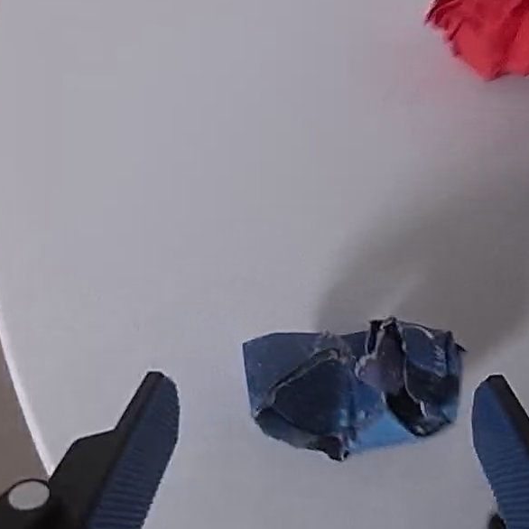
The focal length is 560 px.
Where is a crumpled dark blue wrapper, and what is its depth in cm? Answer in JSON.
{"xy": [362, 379], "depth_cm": 12.6}
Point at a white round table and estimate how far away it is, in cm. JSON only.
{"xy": [199, 72], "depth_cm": 19.0}
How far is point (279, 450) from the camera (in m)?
0.148
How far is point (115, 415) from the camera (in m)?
0.149
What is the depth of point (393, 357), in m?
0.127
